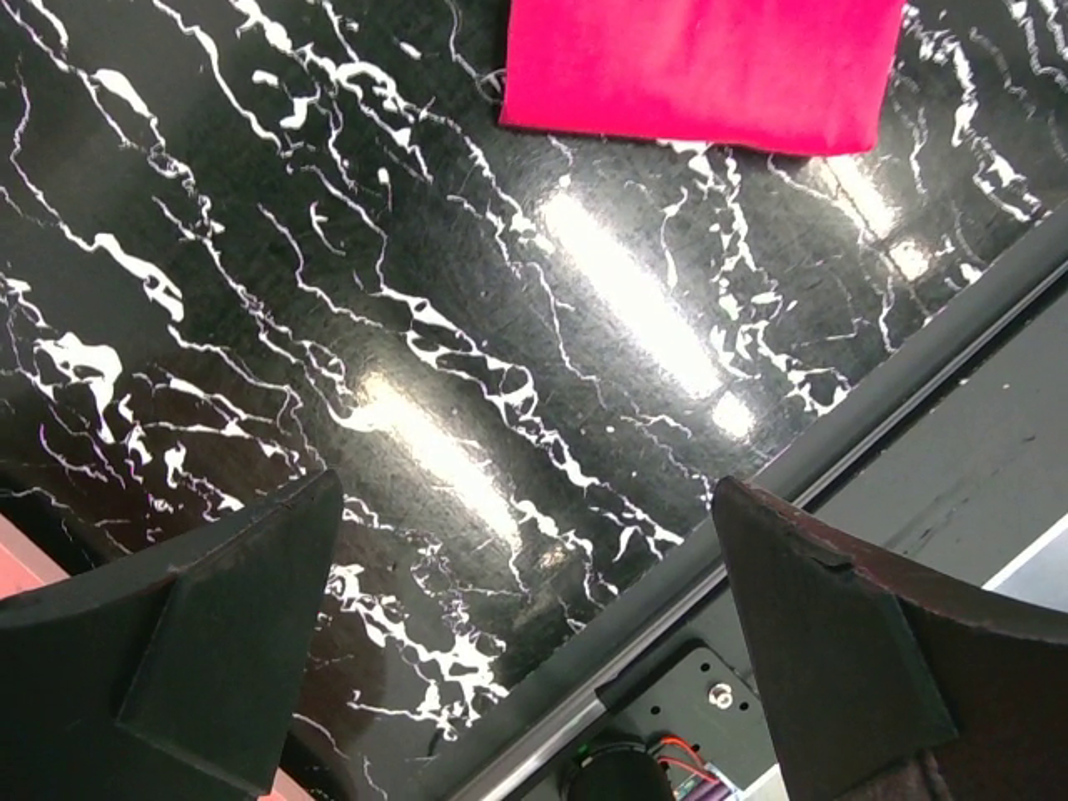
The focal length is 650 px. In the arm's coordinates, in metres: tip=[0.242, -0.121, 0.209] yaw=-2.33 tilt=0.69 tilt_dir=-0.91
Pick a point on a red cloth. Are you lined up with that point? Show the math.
Red cloth: pixel (785, 75)
Going straight down, the gripper lands at: (486, 374)
Gap right in the picture: about 0.135 m
Gap up in the picture: about 0.143 m
Picture right, in the arm's axes = (cos(yaw), sin(yaw)) = (cos(-2.33), sin(-2.33)) = (-0.688, -0.725)
Picture up, in the arm's axes = (-sin(yaw), cos(yaw)) = (0.725, -0.688)
Move = gap right * picture right + gap up * picture up = 0.135 * (-0.688, -0.725) + 0.143 * (0.725, -0.688) = (0.011, -0.196) m
Target = tip + move = (0.242, -0.121) + (0.011, -0.196) = (0.253, -0.317) m
Length of the move = sqrt(0.011^2 + (-0.196)^2) = 0.196 m
Lined up (within 0.02 m)? 0.196 >= 0.02, so no
